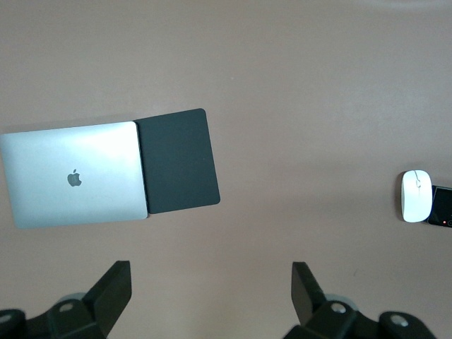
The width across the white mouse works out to six centimetres.
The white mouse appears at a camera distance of fifty-seven centimetres.
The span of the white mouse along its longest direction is eleven centimetres.
